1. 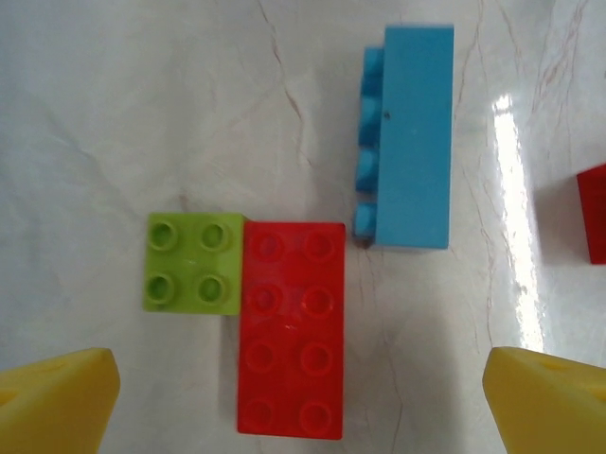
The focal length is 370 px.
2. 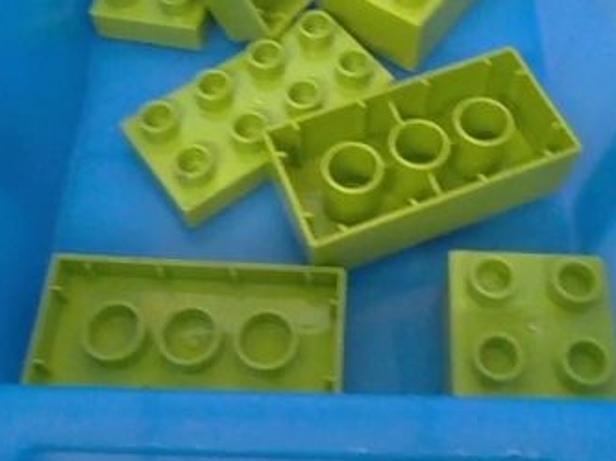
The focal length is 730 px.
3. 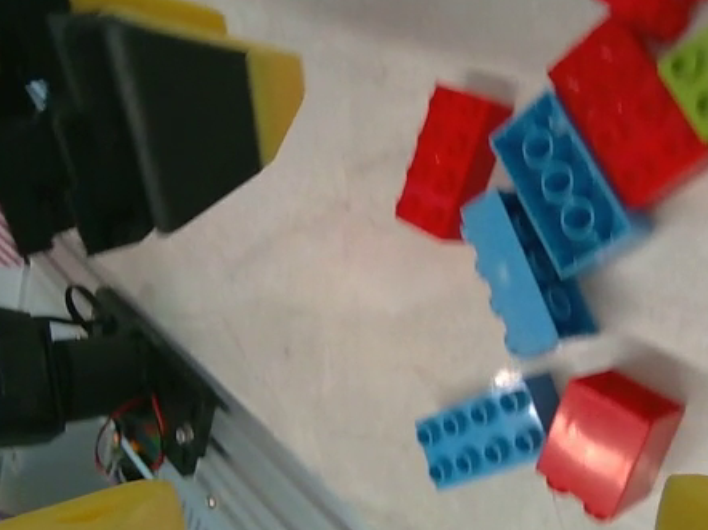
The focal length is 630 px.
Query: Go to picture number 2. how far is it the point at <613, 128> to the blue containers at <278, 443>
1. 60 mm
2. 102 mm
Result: 2
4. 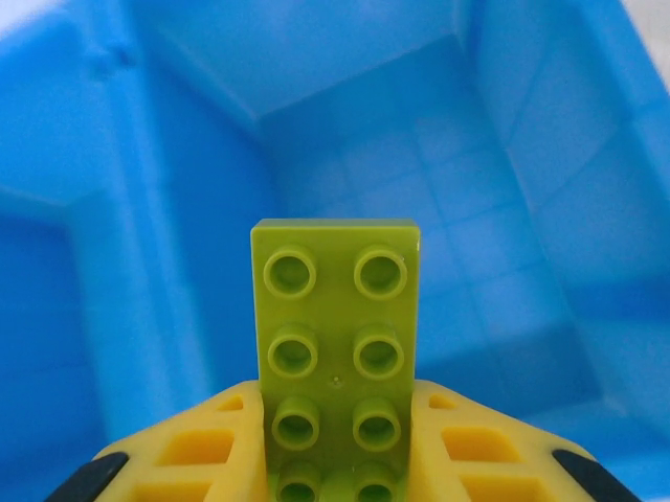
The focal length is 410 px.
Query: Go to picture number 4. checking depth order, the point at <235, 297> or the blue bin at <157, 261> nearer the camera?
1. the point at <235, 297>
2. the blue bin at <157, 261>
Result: 2
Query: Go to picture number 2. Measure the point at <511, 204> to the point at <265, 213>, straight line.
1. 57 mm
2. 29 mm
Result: 1
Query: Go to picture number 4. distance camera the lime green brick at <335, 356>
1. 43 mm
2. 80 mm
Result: 2
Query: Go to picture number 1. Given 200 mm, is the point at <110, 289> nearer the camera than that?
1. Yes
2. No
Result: 1
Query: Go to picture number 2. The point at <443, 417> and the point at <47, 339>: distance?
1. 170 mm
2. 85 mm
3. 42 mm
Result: 2
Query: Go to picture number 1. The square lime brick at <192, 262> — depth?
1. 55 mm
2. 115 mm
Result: 2
